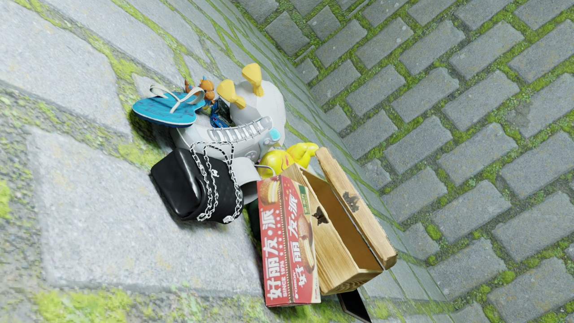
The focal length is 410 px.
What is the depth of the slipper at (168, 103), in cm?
81.4
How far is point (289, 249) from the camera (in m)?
0.757
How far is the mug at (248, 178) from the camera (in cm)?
85.7
